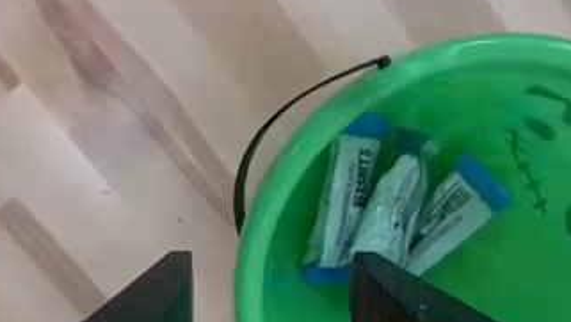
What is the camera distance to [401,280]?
93 millimetres

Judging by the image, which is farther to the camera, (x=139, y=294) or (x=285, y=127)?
(x=285, y=127)

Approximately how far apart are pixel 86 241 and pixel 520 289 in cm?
22.6

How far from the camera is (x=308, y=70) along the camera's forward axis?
0.312m

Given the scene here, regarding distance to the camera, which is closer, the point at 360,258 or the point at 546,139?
the point at 360,258

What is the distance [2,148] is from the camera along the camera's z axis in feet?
0.992

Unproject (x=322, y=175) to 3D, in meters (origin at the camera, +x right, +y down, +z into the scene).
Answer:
(0.018, 0.008, 0.304)

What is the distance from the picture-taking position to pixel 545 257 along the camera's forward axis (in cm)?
27.9

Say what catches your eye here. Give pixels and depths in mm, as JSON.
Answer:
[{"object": "green bucket", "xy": [520, 280], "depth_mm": 288}]

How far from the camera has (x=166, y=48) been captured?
0.303 meters

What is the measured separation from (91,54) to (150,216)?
0.092 m

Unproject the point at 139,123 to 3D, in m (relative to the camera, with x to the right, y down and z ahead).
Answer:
(-0.079, -0.020, 0.308)

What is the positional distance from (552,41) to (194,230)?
20.2 cm

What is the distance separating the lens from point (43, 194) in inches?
12.14

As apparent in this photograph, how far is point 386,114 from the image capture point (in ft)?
1.012

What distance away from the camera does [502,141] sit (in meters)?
0.288

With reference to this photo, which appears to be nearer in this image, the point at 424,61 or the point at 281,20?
the point at 424,61

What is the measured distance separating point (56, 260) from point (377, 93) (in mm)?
223
